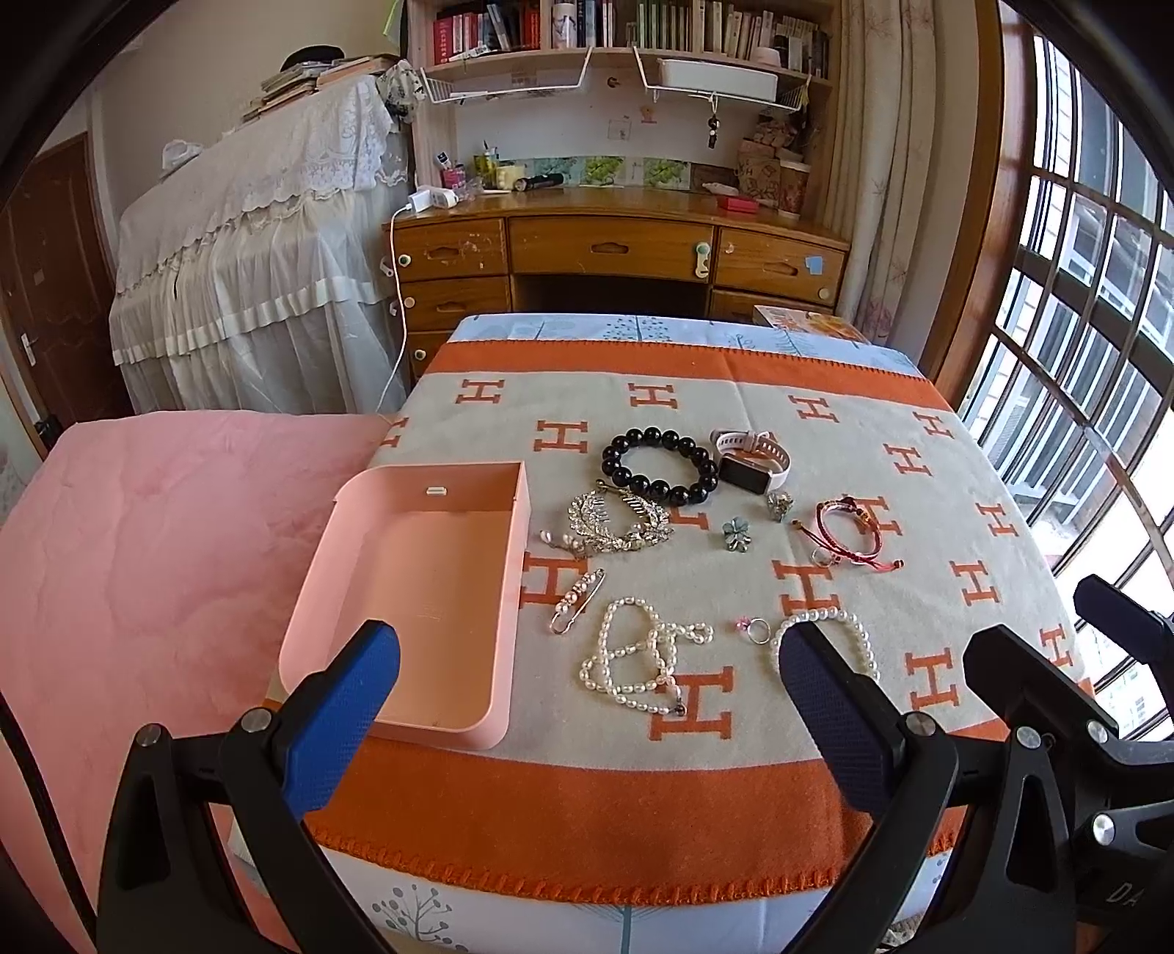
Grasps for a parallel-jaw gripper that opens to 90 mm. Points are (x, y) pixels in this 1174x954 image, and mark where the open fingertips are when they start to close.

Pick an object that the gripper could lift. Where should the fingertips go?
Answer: [[707, 527], [757, 545]]

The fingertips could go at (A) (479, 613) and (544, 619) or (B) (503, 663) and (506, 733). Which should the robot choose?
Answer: A

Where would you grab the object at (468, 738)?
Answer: [[484, 627], [536, 652]]

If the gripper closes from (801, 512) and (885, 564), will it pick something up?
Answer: Yes

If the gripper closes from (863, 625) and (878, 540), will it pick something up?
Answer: No

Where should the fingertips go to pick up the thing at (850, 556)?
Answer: [[803, 506], [887, 561]]

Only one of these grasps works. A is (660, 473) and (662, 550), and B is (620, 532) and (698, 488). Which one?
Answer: A

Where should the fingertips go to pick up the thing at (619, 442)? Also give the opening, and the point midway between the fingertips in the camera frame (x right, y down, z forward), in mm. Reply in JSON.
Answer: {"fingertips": [[660, 477], [696, 517]], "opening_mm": 47, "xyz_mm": [70, -2, 335]}

